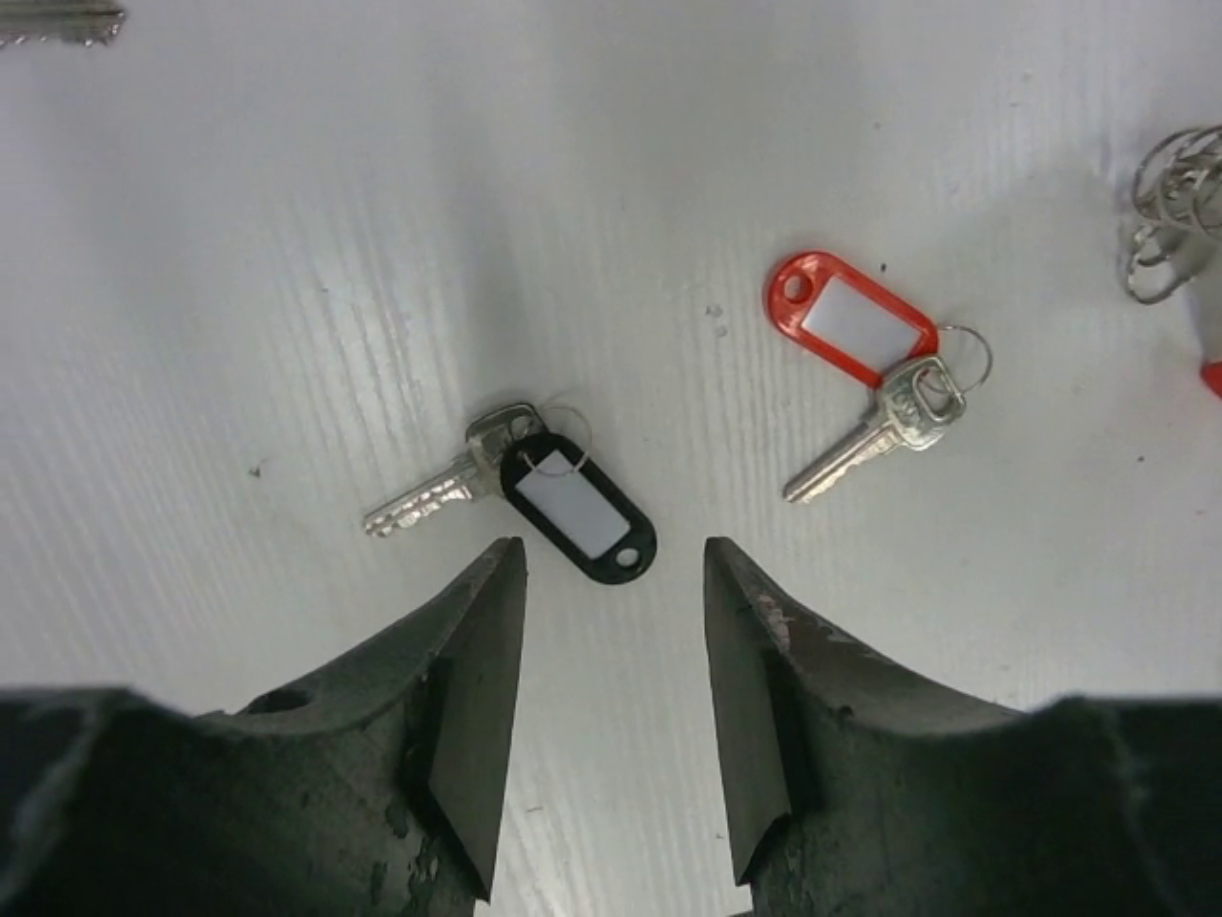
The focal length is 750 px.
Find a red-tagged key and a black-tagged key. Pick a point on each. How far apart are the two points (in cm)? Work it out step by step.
Red-tagged key: at (825, 304), depth ≈ 18.2 cm
Black-tagged key: at (579, 507), depth ≈ 18.9 cm
Difference in the image plane ≈ 7.9 cm
Depth difference = 18.9 − 18.2 = 0.7 cm
Total distance = √(difference in the image plane² + depth difference²) = √(7.9² + 0.7²) = 7.9 cm
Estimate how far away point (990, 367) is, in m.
0.185
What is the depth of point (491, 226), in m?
0.169
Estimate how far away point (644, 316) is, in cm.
17.9
